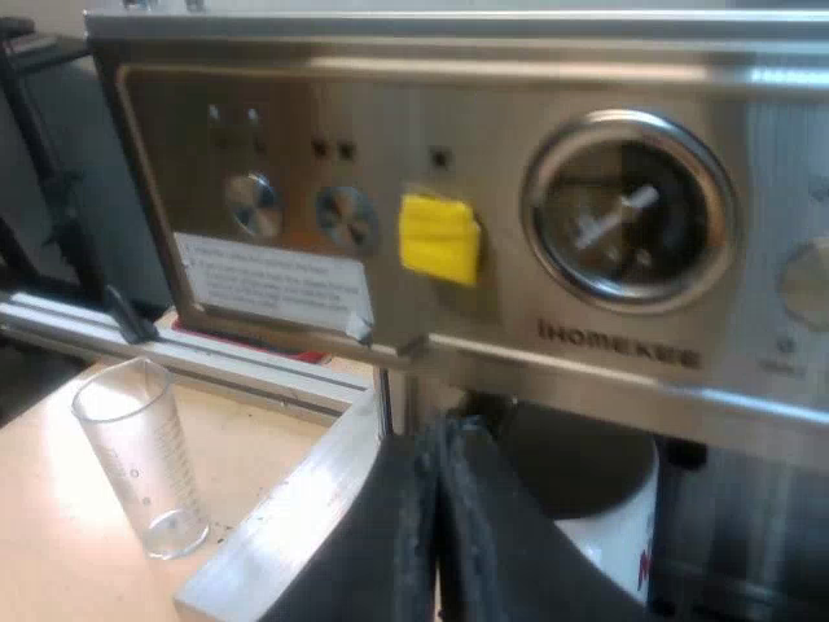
Operator: Quick one: depth of the mug located at column 622, row 544? No need to be exact. Spell it out.
Robot: Two hundred eighty-three millimetres.
Operator: Ignore everything else; how wide is the yellow sticker located at column 437, row 237? No need to be exact. Spell it out.
Robot: Twenty-one millimetres.
Operator: How far does the yellow sticker located at column 437, row 237 lie from the point of view of this shot? No need to be exact. Spell it out.
Robot: One hundred ninety-one millimetres.
Operator: Give me the depth of the pressure gauge located at column 628, row 215. No need to be exact. Spell it out.
Robot: One hundred seventy millimetres.
